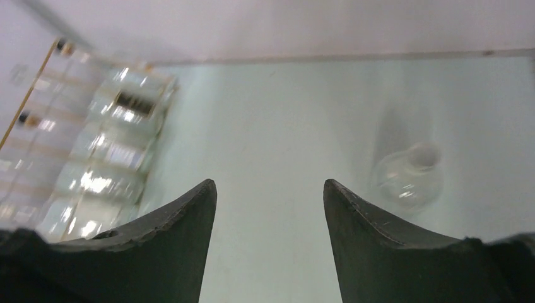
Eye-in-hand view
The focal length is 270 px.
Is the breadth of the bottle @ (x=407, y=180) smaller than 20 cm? Yes.
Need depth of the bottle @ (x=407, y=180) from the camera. 52.1 cm.
